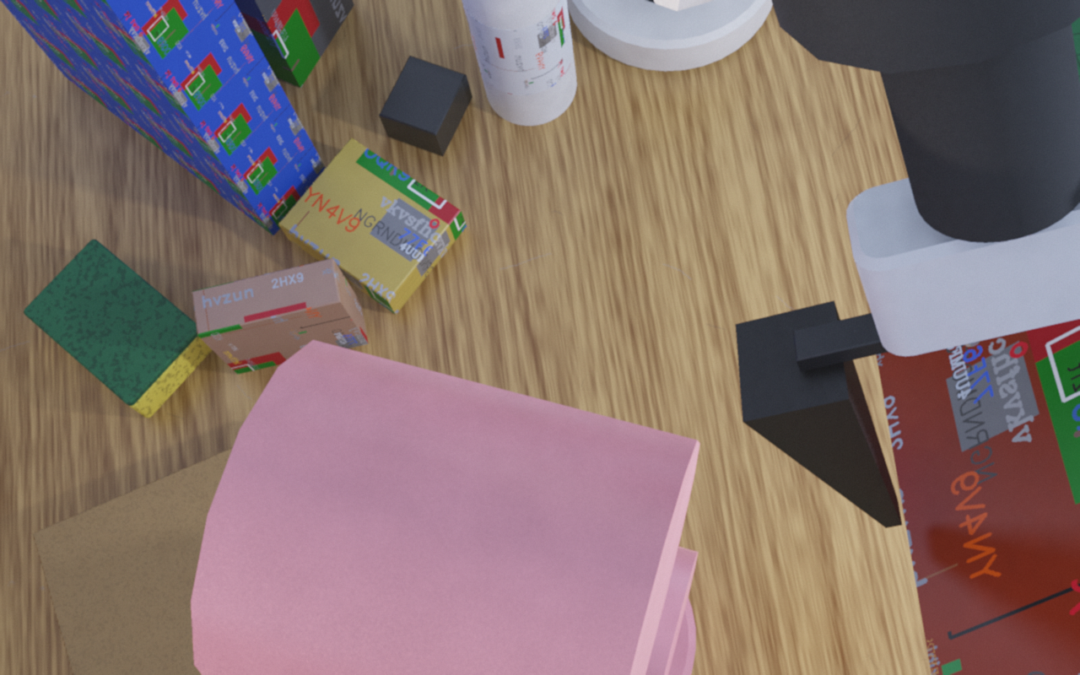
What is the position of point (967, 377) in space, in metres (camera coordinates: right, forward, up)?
(0.155, 0.481, -0.015)

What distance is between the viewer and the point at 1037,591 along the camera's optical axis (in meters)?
0.413

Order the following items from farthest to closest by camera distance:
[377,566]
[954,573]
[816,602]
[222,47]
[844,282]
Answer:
[844,282], [816,602], [222,47], [954,573], [377,566]

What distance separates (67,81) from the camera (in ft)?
2.964

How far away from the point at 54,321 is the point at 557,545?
0.601m

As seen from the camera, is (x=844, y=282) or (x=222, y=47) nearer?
(x=222, y=47)

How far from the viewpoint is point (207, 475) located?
2.531ft

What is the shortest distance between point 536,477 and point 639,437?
0.102ft

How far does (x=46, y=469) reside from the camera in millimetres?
814

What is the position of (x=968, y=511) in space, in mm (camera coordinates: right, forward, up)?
(145, 449, -59)

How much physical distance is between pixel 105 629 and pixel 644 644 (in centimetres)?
52.0

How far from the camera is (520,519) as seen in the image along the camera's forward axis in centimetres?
29.3

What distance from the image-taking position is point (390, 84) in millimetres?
880

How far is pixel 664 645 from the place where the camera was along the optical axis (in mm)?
588

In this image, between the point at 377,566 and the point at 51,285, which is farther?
the point at 51,285

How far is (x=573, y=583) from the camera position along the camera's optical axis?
287 millimetres

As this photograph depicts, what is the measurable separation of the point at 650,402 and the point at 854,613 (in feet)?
0.551
